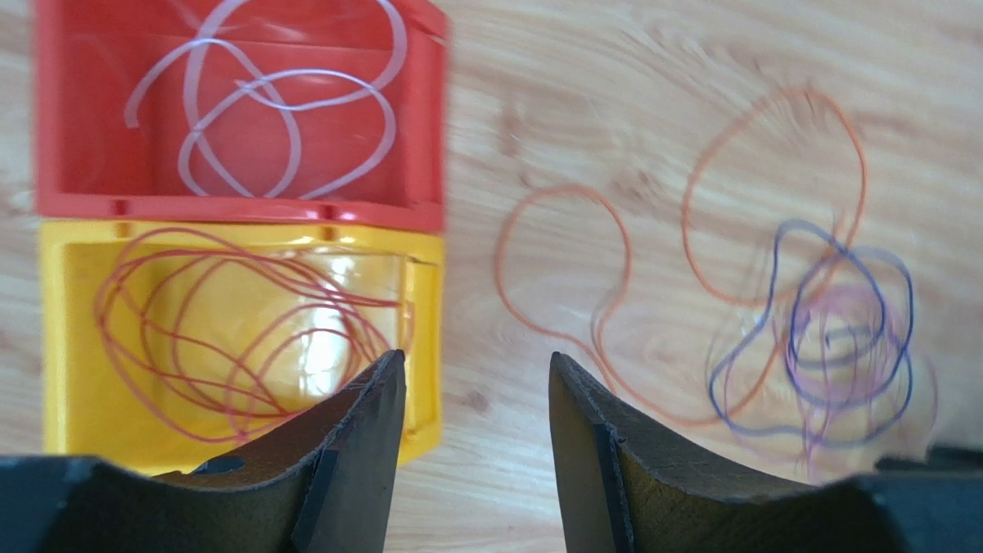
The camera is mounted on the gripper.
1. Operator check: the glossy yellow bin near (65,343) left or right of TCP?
Easy: left.
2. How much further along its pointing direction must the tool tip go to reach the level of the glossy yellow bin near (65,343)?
0.050 metres forward.
